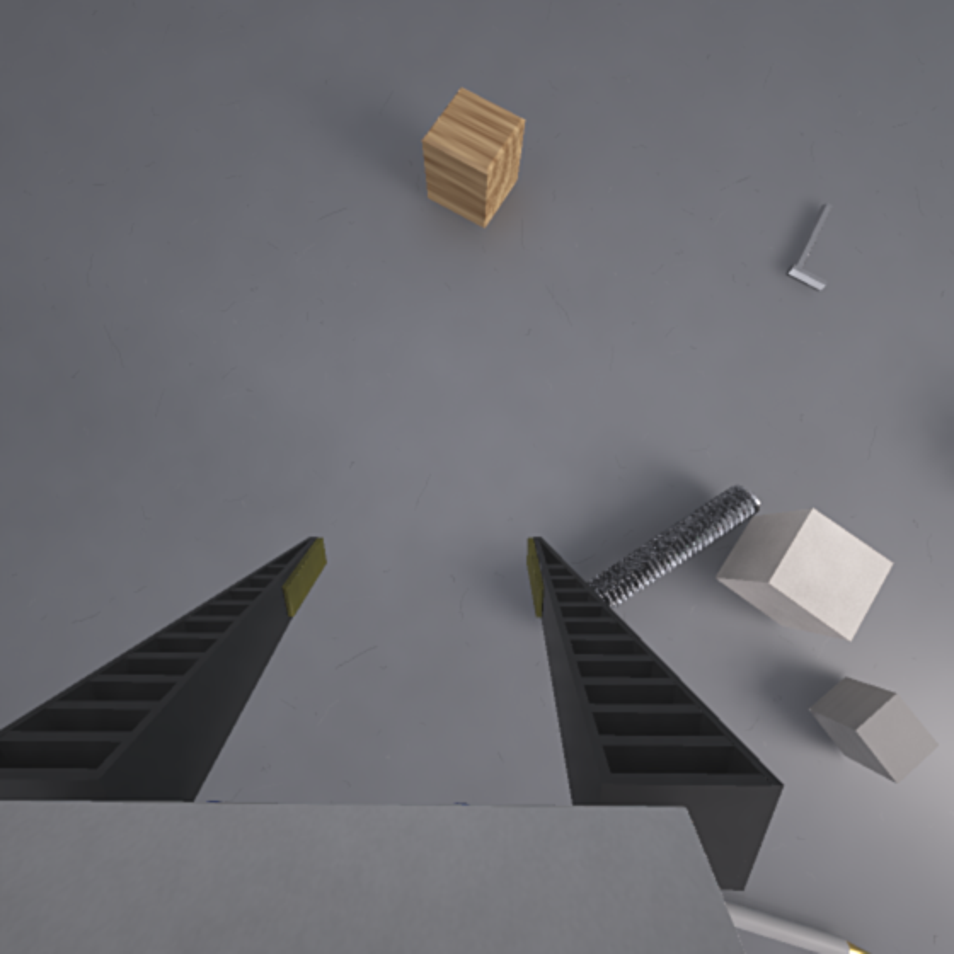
In the camera picture, the jaws need to travel toward the cube at x=472, y=157 by going up.
The alignment correction needed for the hex key in the tool frame is 19 centimeters to the right and 11 centimeters up.
The lateral move that lines the hand up with the pen is 14 centimeters to the right.
The gripper's remaining advance to be level with the bolt is 3 centimeters.
The separation between the fingertips and the cube at x=874, y=728 measures 19 centimeters.
